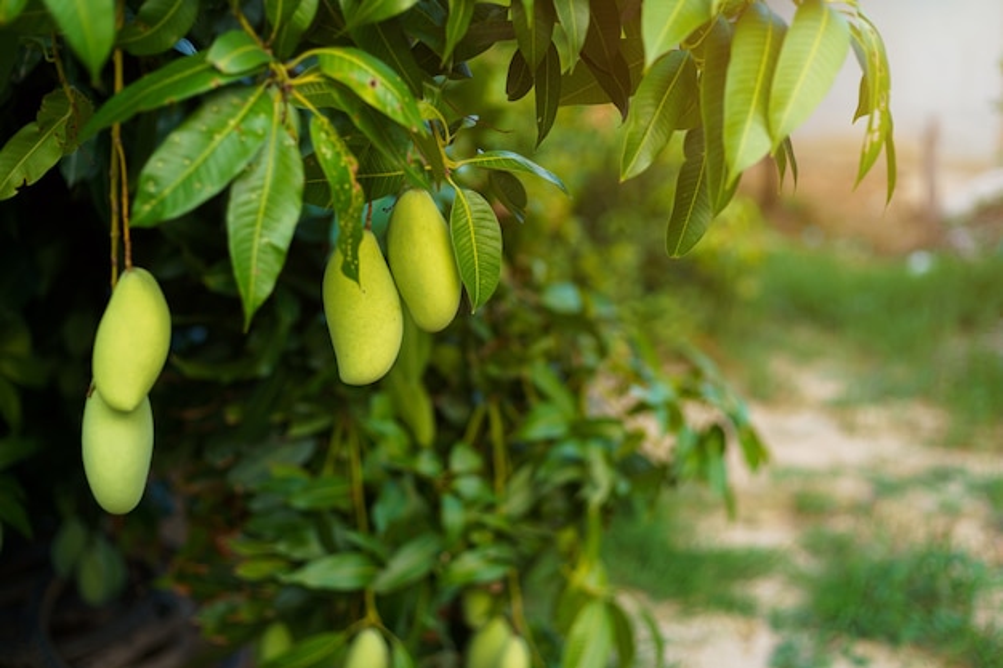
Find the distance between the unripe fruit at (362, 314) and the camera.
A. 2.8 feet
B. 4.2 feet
B. 4.2 feet
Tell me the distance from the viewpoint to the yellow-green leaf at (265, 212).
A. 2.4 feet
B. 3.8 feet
B. 3.8 feet
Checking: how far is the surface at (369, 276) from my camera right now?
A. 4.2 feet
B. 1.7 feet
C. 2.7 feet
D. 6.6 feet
A. 4.2 feet
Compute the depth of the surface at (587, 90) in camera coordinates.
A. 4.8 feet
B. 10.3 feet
A. 4.8 feet
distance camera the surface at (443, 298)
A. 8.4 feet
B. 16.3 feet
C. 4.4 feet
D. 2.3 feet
C. 4.4 feet
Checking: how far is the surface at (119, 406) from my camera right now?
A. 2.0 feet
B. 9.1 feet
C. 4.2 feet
C. 4.2 feet
